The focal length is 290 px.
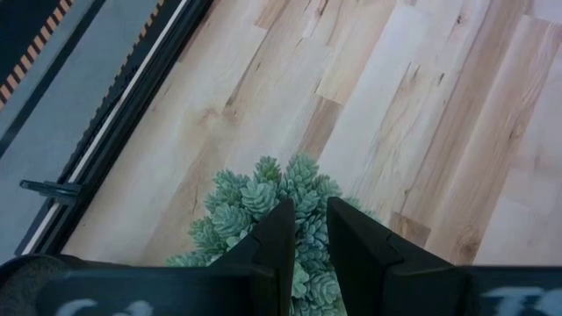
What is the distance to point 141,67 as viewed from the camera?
36.2 cm

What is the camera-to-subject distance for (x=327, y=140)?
31.7 centimetres

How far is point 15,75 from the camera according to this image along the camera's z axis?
1621 millimetres

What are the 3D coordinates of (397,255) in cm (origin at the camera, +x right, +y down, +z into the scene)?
(2.5, 2.1, 6.2)

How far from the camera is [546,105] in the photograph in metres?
0.289

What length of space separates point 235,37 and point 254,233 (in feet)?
1.153

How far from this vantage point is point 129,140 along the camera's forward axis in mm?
358

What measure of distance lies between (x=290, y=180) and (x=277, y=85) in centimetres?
18.3

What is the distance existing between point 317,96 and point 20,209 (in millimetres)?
1767

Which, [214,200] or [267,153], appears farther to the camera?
[267,153]

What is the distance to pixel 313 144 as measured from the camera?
31.9 cm

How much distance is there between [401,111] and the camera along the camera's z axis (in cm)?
31.3

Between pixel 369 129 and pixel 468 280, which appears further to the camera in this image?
pixel 369 129

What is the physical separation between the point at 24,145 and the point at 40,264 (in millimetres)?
1732

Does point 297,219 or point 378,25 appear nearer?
point 297,219

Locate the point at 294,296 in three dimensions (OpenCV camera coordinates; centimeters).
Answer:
(0.6, 7.9, 16.6)

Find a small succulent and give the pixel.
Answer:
(262, 197)

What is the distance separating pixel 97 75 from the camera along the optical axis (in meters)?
1.515
